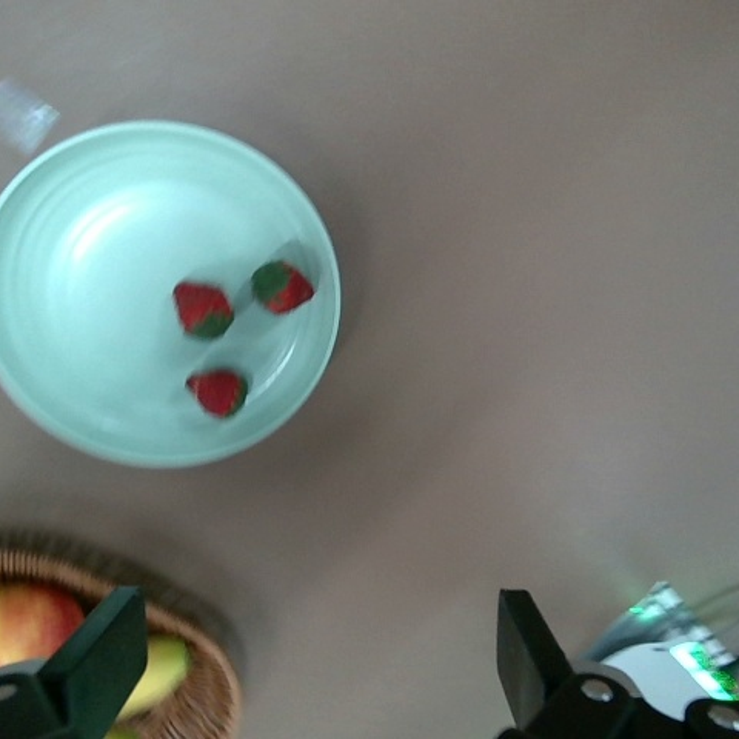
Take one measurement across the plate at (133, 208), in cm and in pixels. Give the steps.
True span ~ 19.8 cm
Opposite edges: (155, 122), (155, 467)
Apparent span = 467 - 122 = 345 px
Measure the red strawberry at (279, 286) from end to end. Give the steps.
True span ~ 3.2 cm
Opposite edges: (260, 267), (298, 305)
Apparent span = sqrt((298 - 260)**2 + (305 - 267)**2) = 54 px
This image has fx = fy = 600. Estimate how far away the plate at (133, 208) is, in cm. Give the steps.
Depth = focal length * true span / apparent span = 600 * 19.8 / 345 = 34.4 cm
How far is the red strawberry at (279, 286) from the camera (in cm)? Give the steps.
Depth = focal length * true span / apparent span = 600 * 3.2 / 54 = 35.6 cm
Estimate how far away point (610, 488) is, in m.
0.517
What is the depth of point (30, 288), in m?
0.330
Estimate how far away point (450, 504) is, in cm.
47.3
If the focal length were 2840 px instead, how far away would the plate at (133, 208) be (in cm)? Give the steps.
Depth = focal length * true span / apparent span = 2840 * 19.8 / 345 = 163.0 cm
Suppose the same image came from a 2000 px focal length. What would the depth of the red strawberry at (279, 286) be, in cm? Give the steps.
Depth = focal length * true span / apparent span = 2000 * 3.2 / 54 = 118.5 cm
